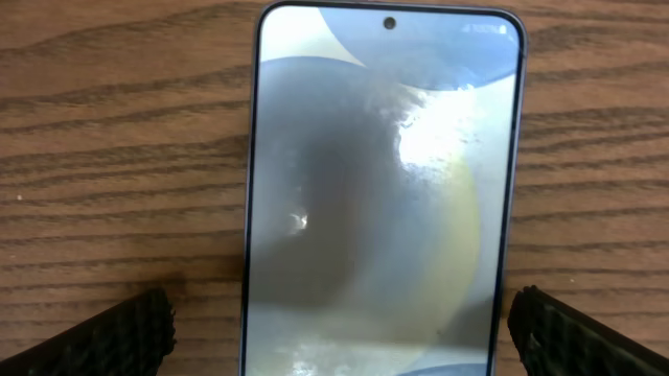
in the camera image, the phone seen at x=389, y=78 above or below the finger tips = above
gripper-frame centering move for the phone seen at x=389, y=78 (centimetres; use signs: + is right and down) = [+1.7, -5.7]
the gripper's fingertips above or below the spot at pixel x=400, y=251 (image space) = below
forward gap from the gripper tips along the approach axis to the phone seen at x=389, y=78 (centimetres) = 3.4
